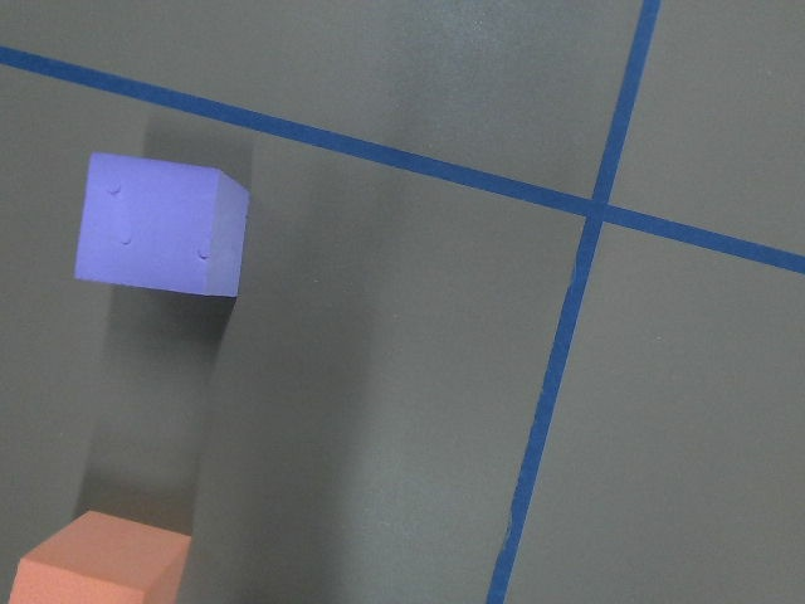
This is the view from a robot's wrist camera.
Question: Give me the width of the purple block at x=164, y=225, please.
Answer: 78 millimetres

